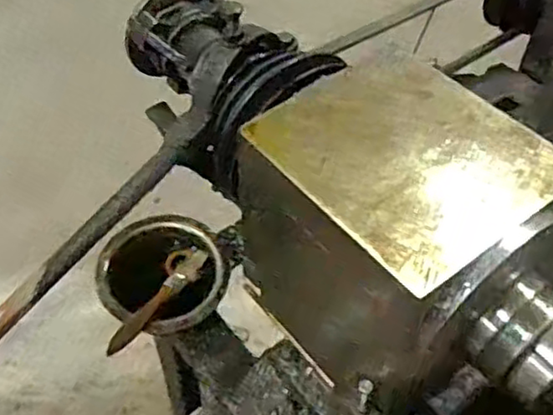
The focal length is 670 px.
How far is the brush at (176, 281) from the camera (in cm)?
65.9
